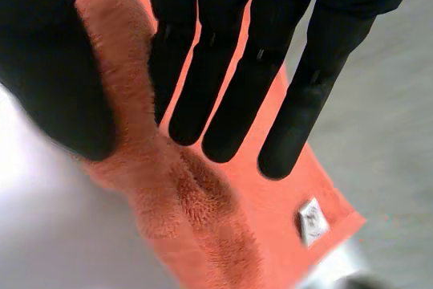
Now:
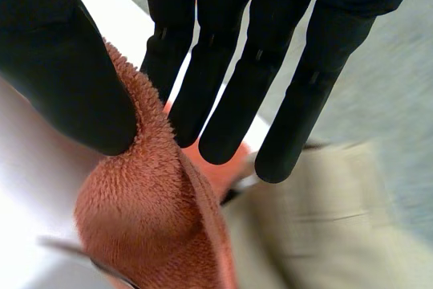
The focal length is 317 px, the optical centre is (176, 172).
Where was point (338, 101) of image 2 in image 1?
[407, 236]
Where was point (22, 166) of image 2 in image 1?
[132, 243]
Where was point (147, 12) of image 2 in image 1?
hidden
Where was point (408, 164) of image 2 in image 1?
out of view
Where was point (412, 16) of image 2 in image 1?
out of view
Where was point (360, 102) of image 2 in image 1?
[430, 246]
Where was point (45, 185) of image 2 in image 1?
[146, 266]
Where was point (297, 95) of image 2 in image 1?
on the gripper
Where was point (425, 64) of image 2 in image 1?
out of view
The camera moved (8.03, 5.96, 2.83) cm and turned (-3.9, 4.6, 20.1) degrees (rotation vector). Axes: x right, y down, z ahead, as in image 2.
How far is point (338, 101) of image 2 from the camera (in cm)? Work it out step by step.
Same point in image 1: (407, 236)
Lens distortion: small
Corrected for the turn = (407, 236) rotated by (3.9, -4.6, -20.1) degrees = (374, 137)
Parallax in x = 374 - 338 = 36 px
Pixels from centre = 374 - 176 = 198 px
Depth = (focal length · move right - pixels from centre · move ahead) / parallax = (317 · 8.03 - 198 · 2.83) / 36 = (2545.51 - 560.34) / 36 = 1985.17 / 36 = 55.1 cm
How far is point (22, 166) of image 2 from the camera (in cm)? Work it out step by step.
Same point in image 1: (132, 243)
Lens distortion: small
Corrected for the turn = (132, 243) rotated by (3.9, -4.6, -20.1) degrees = (131, 237)
Parallax in x = 131 - 22 = 109 px
Pixels from centre = 131 - 176 = -45 px
Depth = (focal length · move right - pixels from centre · move ahead) / parallax = (317 · 8.03 - (-45) · 2.83) / 109 = (2545.51 - (-127.35)) / 109 = 2672.86 / 109 = 24.5 cm
